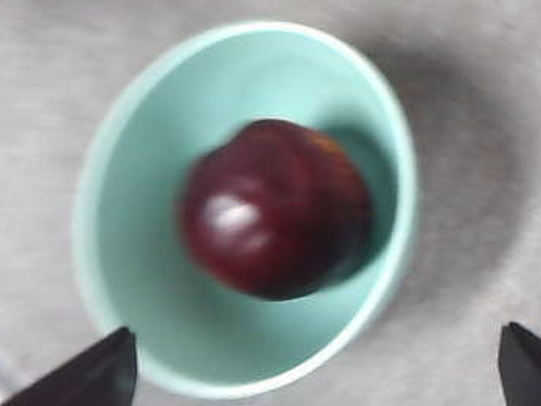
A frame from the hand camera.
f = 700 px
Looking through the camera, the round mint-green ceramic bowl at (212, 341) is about 24.1 centimetres away.
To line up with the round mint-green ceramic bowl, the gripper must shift left.
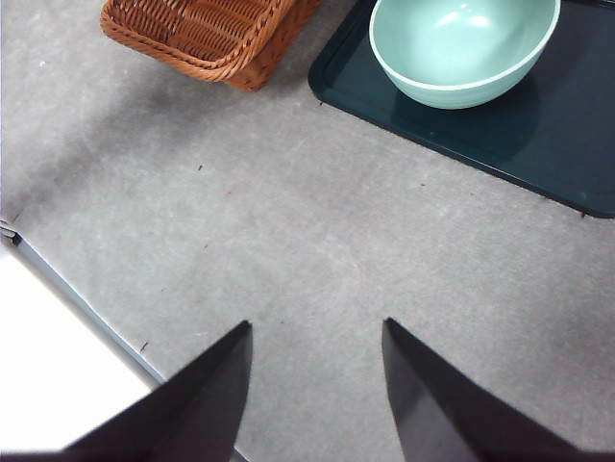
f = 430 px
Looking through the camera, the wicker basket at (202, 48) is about 42.8 centimetres away.
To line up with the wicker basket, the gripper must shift left.
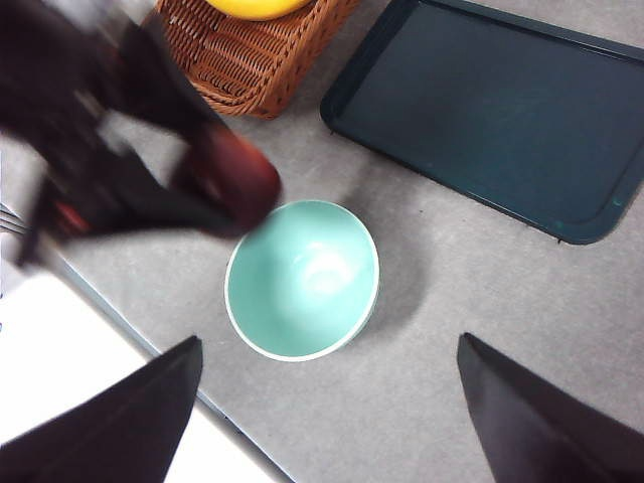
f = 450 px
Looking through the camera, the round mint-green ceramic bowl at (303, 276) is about 38.8 centimetres away.
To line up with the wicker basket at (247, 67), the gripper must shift left.
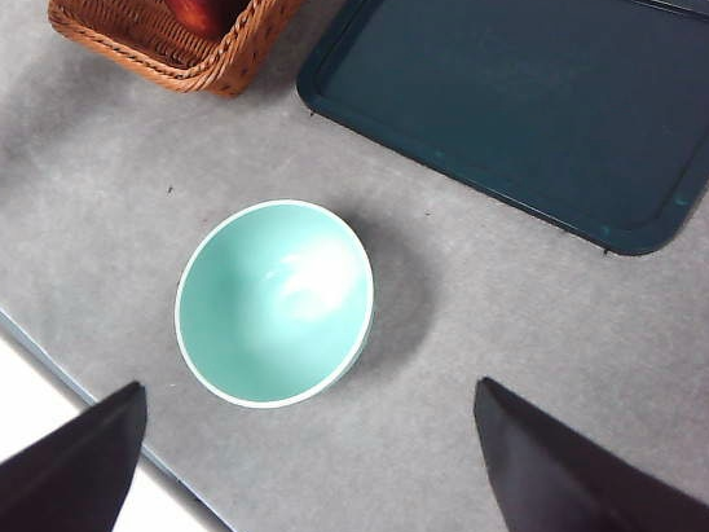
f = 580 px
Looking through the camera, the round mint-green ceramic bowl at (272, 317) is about 38.2 centimetres away.
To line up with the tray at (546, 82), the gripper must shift right.
